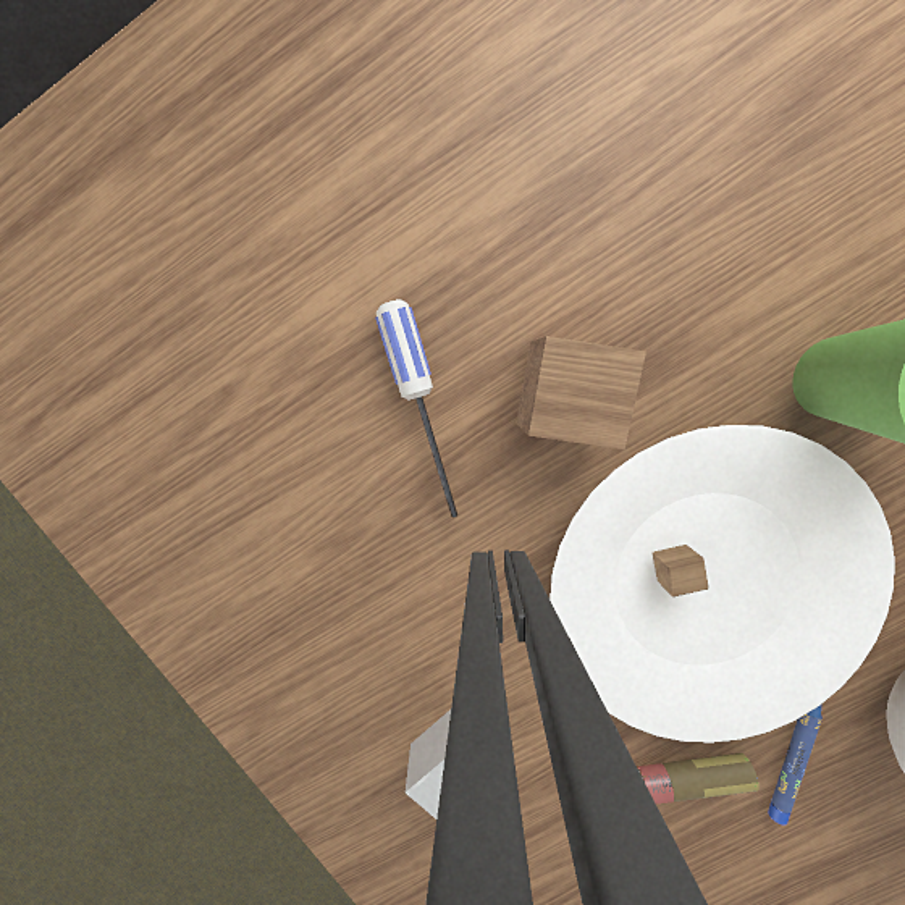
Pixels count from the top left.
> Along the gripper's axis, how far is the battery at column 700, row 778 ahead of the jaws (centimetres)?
About 11.1 centimetres.
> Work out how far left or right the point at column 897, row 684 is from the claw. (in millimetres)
Right by 256 millimetres.
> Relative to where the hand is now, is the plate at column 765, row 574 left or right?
Right.
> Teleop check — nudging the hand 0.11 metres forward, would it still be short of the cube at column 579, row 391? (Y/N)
N.
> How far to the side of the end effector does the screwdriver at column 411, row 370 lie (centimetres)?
Left by 4.0 centimetres.
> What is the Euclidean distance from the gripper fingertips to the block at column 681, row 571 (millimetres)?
About 158 millimetres.
